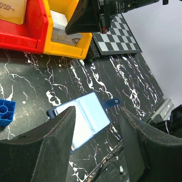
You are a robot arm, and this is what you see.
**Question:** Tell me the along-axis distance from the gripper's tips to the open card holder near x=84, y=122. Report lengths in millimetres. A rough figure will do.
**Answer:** Around 87 millimetres.

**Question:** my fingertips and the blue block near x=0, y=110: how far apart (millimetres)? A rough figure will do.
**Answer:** Around 167 millimetres.

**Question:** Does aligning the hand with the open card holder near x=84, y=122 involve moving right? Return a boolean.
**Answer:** False

